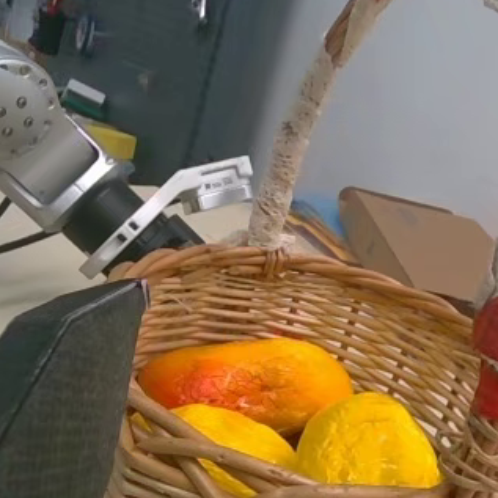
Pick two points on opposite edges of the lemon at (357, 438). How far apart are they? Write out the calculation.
Physical size ≈ 4.5 cm
Edge pixels: (301, 435), (427, 442)
Size in the image = √((427 - 301)² + (442 - 435)²) = 126 px
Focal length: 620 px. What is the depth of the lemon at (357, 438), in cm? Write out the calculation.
Distance from the camera = focal length × physical size / size in the image = 620 × 4.5 / 126 = 22.1 cm
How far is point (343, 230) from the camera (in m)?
0.750
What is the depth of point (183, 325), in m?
0.304
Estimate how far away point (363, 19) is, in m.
0.258
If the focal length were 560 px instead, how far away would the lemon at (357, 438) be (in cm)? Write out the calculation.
Distance from the camera = focal length × physical size / size in the image = 560 × 4.5 / 126 = 20.0 cm
